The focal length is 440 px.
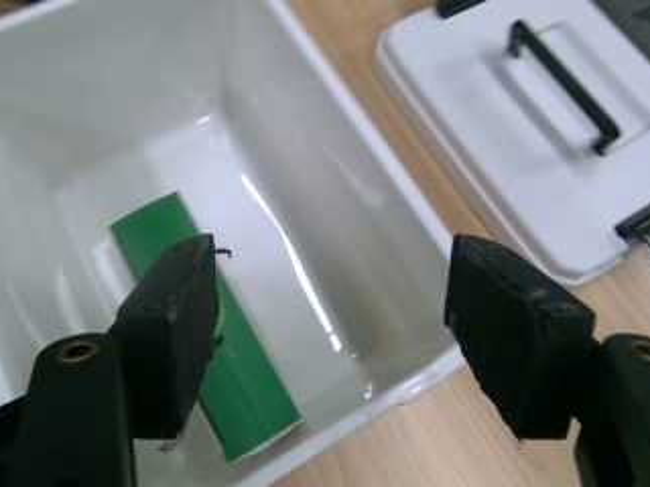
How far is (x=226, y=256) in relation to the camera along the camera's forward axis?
298 mm

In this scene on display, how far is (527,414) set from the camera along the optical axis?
0.075 m

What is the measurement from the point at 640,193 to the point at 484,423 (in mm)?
188

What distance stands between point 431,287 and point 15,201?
0.776 feet

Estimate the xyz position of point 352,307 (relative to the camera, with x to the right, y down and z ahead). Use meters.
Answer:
(0.018, 0.042, 0.294)

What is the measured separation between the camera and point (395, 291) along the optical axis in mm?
243

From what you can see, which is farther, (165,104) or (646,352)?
(165,104)

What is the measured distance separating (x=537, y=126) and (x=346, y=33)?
6.59 inches

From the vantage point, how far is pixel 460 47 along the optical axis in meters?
0.337

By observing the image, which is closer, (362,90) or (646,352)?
(646,352)

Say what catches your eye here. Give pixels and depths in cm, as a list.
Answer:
- lid [516,122]: 32.0 cm
- bin floor [120,185]: 30.7 cm

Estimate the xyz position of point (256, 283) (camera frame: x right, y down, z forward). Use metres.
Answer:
(-0.046, 0.027, 0.295)

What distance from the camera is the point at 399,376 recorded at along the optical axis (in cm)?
18.3

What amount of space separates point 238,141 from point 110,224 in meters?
0.109

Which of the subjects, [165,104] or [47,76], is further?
[165,104]

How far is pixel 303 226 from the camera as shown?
1.013 ft

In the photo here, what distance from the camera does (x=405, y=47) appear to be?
334 mm

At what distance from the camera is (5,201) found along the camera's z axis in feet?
0.756
